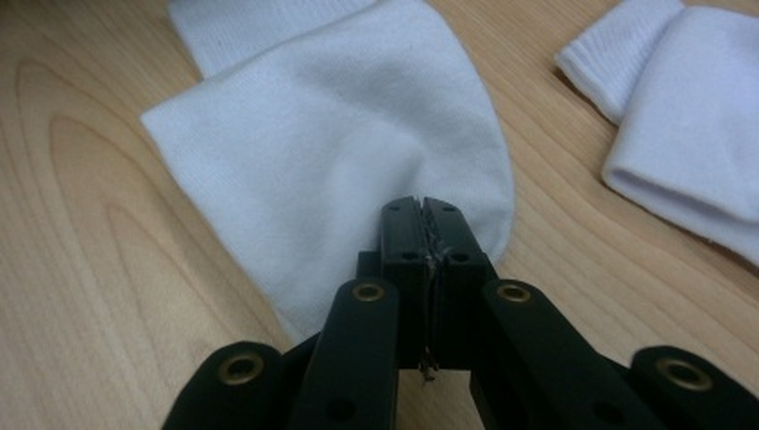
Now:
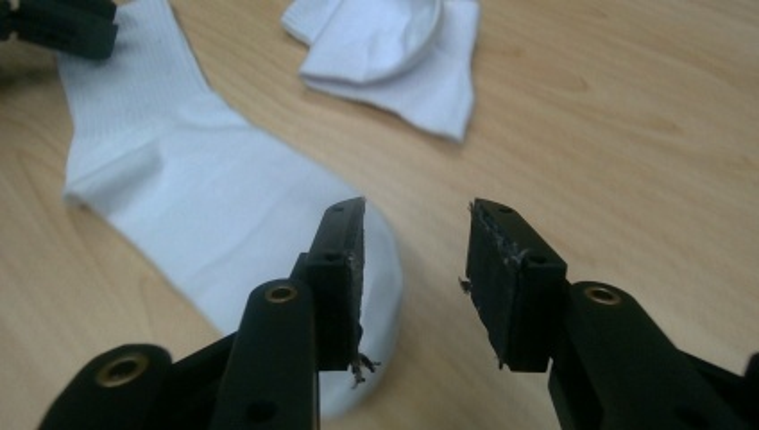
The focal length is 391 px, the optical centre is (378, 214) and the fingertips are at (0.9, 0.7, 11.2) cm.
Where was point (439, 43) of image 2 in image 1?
out of view
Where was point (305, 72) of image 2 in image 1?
[626, 168]
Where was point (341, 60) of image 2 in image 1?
[696, 163]
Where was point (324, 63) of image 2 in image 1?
[666, 162]
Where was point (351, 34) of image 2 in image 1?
[694, 112]
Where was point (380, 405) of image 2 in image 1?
out of view
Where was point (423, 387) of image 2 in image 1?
out of view
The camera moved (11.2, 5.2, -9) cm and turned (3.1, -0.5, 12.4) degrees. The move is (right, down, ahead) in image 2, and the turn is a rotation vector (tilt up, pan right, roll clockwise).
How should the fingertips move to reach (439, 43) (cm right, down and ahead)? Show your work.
Match in image 1: out of view, so can't triangulate
Depth by eye ≈ 20.9 cm
Right of the camera = (x - centre x) × depth / focal length = (439 - 378) × 20.9 / 391 = 3.3 cm
Down from the camera = (y - centre y) × depth / focal length = (43 - 214) × 20.9 / 391 = -9.1 cm
Offset = (right, down, depth) - fingertips = (3.3, -9.1, 20.9) - (0.9, 0.7, 11.2) = (2.4, -9.8, 9.7) cm
Between the fingers? no
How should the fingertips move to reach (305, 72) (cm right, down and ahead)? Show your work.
Match in image 1: (626, 168)
Lens distortion: small
Corrected for the turn = (626, 168) rotated by (-3.1, 0.5, -12.4) degrees = (615, 137)
Parallax in x = 615 - 305 = 310 px
Pixels from centre = 615 - 378 = 237 px
Depth = (focal length × move right - pixels from centre × move ahead) / parallax = (391 × 11.2 - 237 × (-9)) / 310 = (4379.2 - (-2133)) / 310 = 6512.2 / 310 = 21.0 cm
Right of the camera = (x - centre x) × depth / focal length = (305 - 378) × 21.0 / 391 = -3.9 cm
Down from the camera = (y - centre y) × depth / focal length = (72 - 214) × 21.0 / 391 = -7.6 cm
Offset = (right, down, depth) - fingertips = (-3.9, -7.6, 21.0) - (0.9, 0.7, 11.2) = (-4.8, -8.3, 9.8) cm
Between the fingers? no
